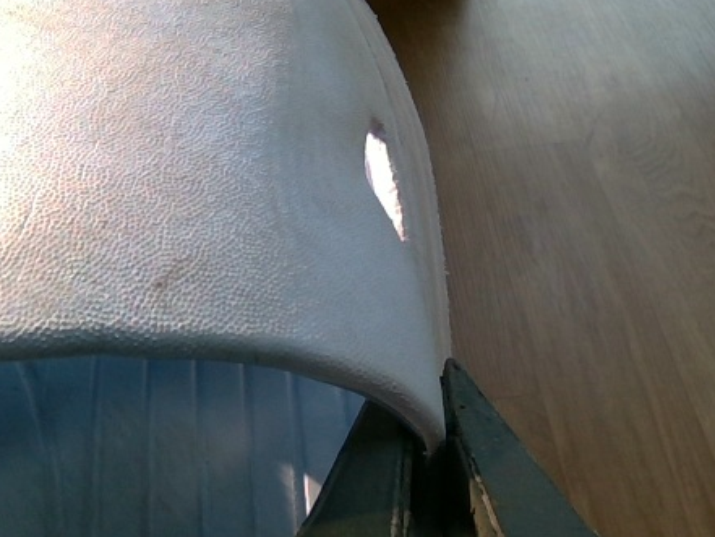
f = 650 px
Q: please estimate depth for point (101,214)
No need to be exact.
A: The camera depth at point (101,214) is 7 cm.
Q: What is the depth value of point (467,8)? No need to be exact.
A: The distance from the camera to point (467,8) is 82 cm.
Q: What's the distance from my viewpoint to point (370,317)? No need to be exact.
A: The z-distance from the camera to point (370,317) is 8 cm.
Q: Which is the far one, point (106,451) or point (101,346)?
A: Of the two, point (106,451) and point (101,346), the farther is point (106,451).
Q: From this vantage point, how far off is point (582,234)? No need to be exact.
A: Point (582,234) sits 62 cm from the camera.
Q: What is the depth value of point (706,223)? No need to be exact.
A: Point (706,223) lies at roughly 62 cm from the camera.
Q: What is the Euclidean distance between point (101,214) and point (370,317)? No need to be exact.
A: Taking depth into account, point (101,214) and point (370,317) are 3 cm apart.
